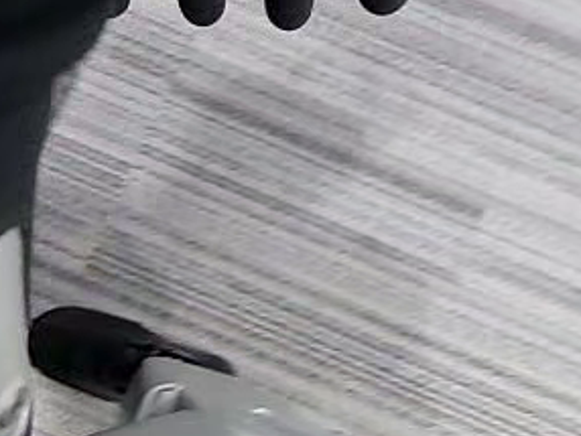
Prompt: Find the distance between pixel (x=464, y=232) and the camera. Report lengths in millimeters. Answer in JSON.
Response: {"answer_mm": 621}

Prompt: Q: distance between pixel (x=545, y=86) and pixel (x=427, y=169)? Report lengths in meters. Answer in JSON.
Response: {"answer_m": 0.157}

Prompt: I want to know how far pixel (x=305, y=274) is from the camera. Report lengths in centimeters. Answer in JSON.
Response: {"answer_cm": 59.0}

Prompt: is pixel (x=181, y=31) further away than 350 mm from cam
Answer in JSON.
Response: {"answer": true}

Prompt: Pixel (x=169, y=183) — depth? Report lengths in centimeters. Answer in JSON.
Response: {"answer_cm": 58.1}

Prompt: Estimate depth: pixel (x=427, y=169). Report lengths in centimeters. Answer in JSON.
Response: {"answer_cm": 62.6}

